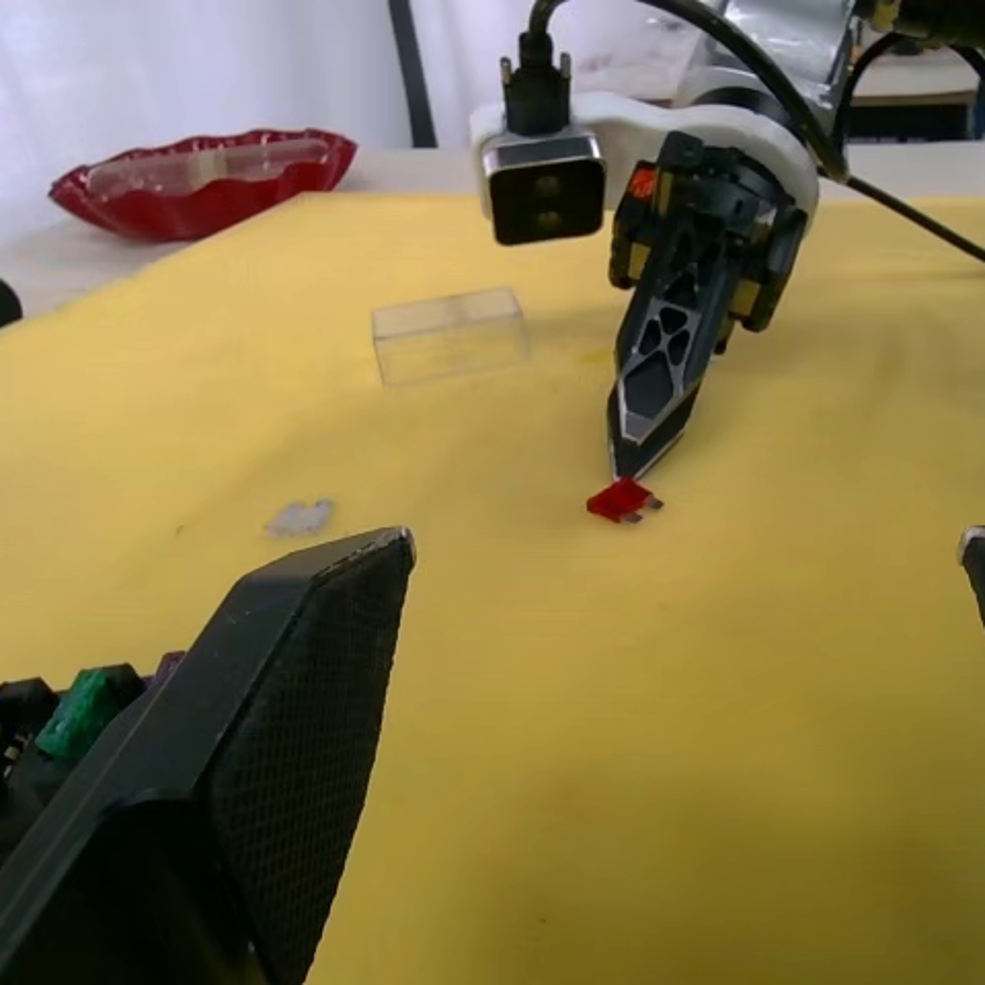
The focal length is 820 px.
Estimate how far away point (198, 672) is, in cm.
6.5
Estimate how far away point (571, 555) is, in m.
0.235
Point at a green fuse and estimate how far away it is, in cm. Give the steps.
Location: (83, 708)
Edges: (51, 754), (107, 681)
Size in pixels = sqrt((107 - 51)**2 + (754 - 681)**2) = 92 px
Actual size ~ 1.8 cm
Distance = focal length * actual size / size in pixels = 820 * 1.8 / 92 = 16.0 cm
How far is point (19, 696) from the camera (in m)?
0.166
